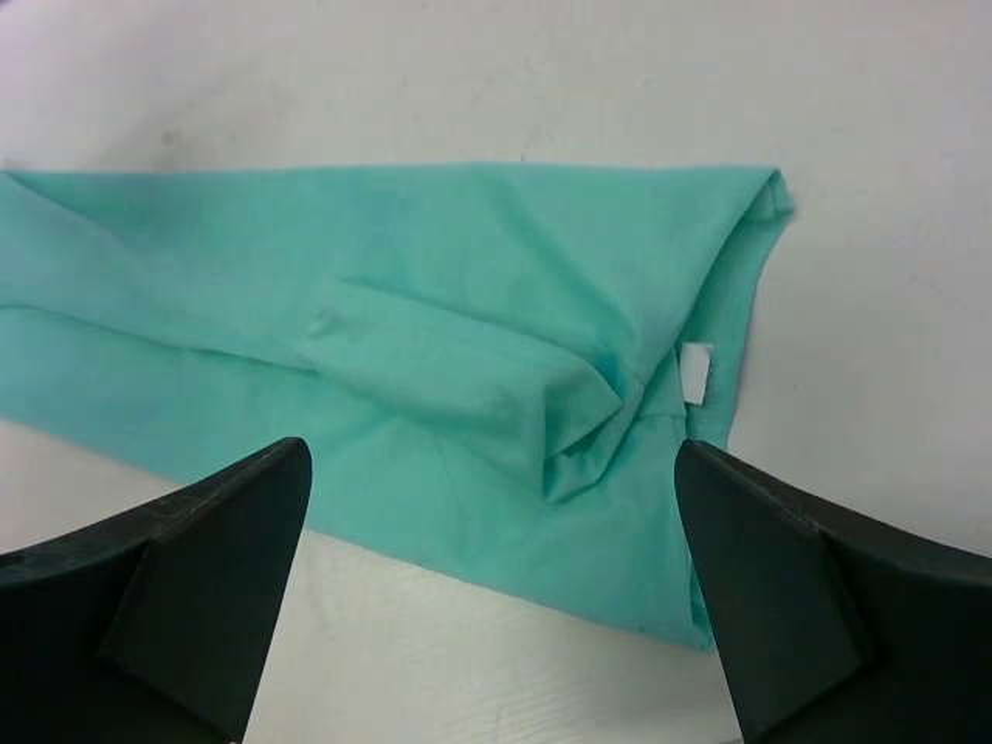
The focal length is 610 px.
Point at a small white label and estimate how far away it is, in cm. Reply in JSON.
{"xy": [693, 363], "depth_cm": 26.1}
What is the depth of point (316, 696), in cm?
28.4
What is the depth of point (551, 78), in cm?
33.3
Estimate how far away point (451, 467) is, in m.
0.282
